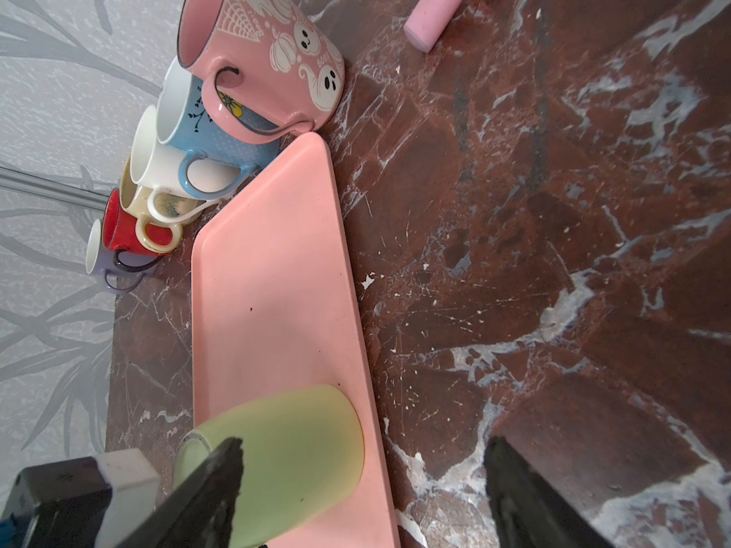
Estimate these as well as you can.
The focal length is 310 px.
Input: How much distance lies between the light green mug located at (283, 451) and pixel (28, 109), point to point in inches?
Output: 29.6 inches.
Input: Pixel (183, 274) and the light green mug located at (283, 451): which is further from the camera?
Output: Pixel (183, 274).
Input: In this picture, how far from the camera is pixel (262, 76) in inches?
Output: 9.4 inches.
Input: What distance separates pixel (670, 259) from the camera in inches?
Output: 5.6 inches.
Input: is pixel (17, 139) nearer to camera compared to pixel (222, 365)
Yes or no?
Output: No.
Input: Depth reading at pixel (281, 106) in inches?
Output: 10.6 inches.
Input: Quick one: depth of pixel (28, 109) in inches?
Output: 21.0 inches.
